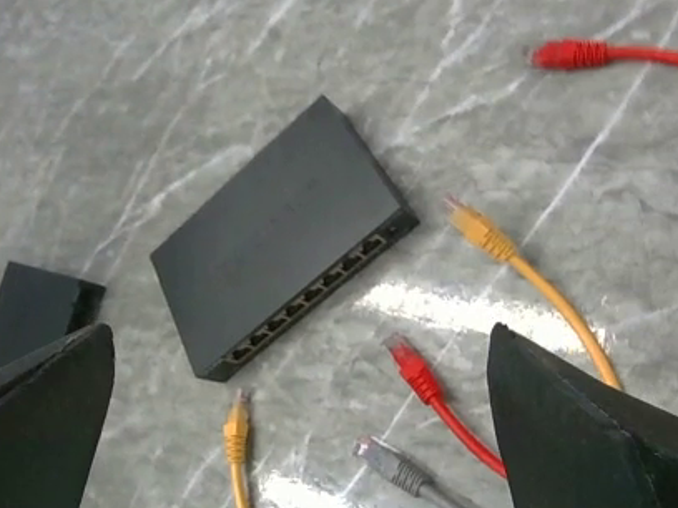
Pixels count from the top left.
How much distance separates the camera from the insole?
I can't find the insole in this picture.

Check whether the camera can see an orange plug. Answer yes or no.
yes

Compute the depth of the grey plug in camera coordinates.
Looks like 32.5 centimeters.

